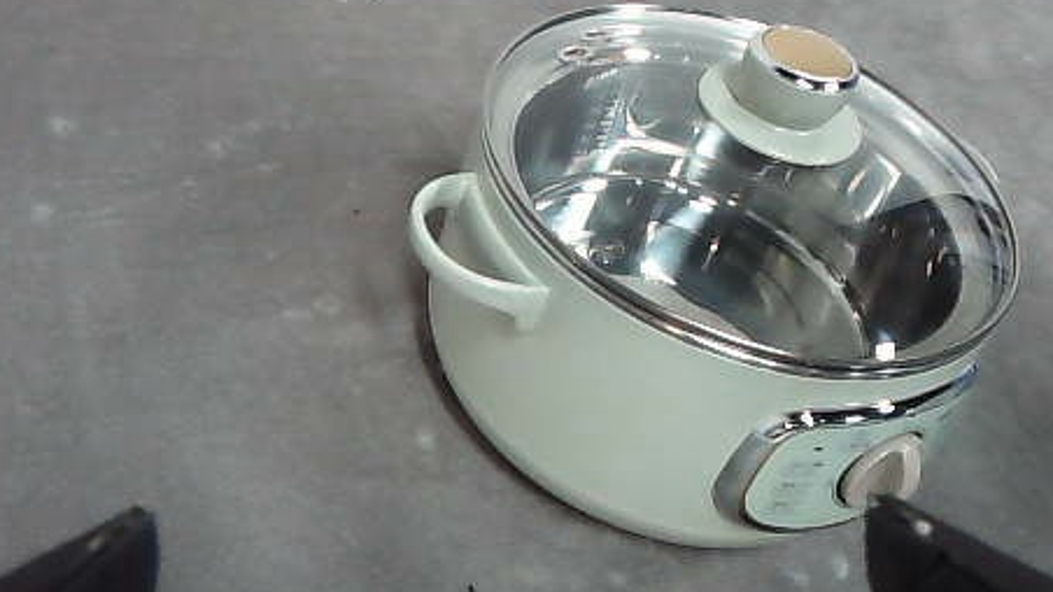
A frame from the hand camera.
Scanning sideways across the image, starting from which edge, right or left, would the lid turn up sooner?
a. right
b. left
a
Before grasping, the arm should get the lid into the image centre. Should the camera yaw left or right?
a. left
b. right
b
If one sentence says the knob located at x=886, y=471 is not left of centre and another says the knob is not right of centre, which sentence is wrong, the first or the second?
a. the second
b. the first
a
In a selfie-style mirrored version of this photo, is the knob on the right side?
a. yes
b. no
b
